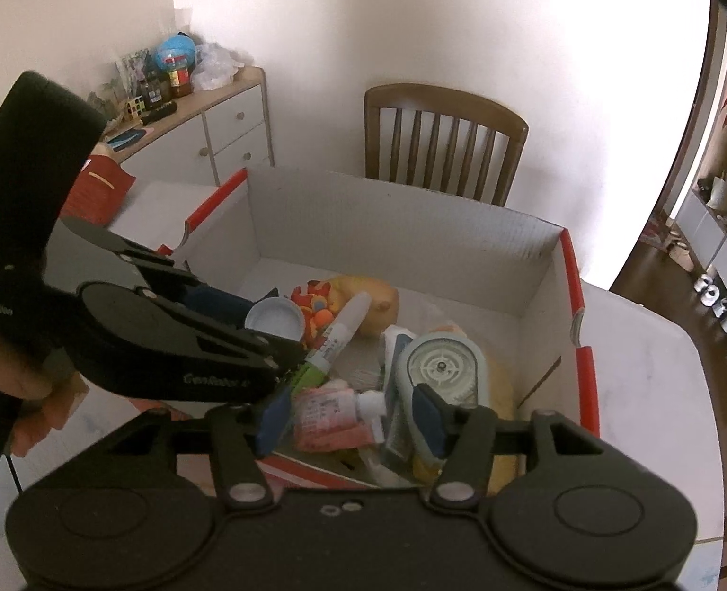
Q: ok so pixel (449, 136) and pixel (575, 389), which one is further away from the camera in this shot
Reply in plain English.
A: Seen from the camera, of pixel (449, 136) and pixel (575, 389) the further one is pixel (449, 136).
Q: I'd like to know the distance between pixel (575, 389) and pixel (449, 136). Reply in plain English.
A: Pixel (449, 136) lies at a distance from pixel (575, 389) of about 35.4 inches.
Q: Judge whether pixel (404, 373) lies more than 10 inches away from the camera. Reply YES or NO.
A: NO
